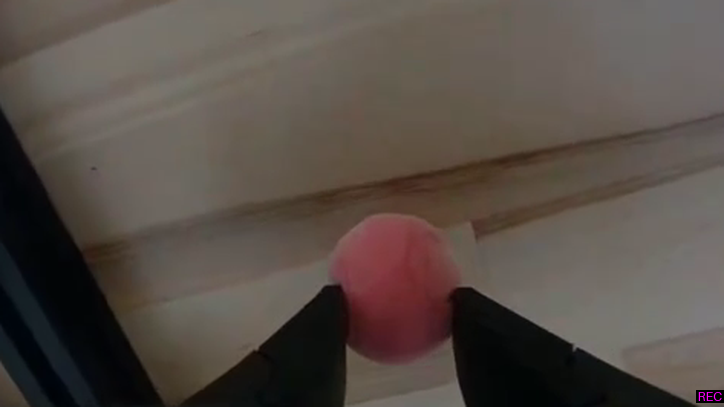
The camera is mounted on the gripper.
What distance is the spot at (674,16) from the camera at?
0.101 m

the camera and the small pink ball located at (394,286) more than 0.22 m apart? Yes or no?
no

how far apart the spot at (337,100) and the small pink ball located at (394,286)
0.044 m

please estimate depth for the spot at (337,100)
0.111 m

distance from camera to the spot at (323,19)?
0.106 m

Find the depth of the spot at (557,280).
0.123 m

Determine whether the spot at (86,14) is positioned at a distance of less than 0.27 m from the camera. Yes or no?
yes

